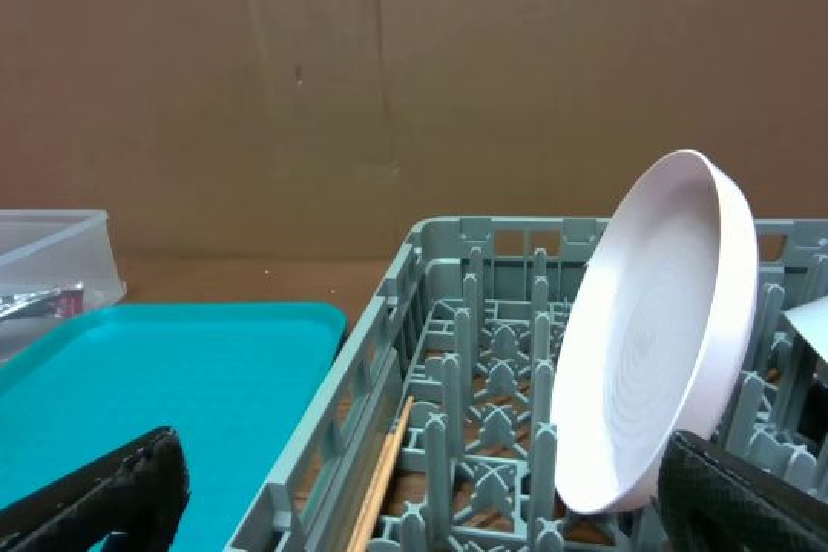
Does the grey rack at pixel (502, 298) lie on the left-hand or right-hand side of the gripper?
right

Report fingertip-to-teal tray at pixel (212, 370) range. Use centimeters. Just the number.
40.1

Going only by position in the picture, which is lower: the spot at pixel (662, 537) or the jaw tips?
the spot at pixel (662, 537)

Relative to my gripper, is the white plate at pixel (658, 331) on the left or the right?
right

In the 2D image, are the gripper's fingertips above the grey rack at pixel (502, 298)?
no

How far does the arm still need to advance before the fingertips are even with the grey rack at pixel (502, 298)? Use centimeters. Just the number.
36.5

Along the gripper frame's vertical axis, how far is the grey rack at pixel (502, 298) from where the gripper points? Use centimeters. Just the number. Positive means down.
15.4

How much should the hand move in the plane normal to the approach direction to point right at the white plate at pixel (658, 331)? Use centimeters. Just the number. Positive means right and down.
[12.2, 6.3]

